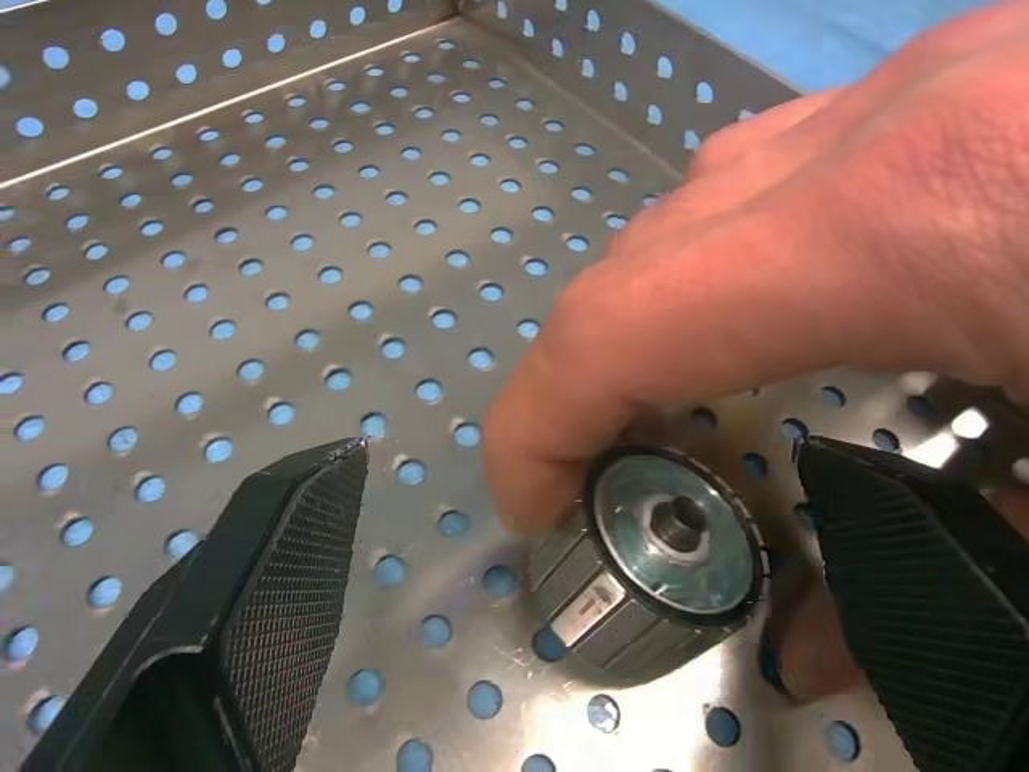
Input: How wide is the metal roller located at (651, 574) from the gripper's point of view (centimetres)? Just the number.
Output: 3.3
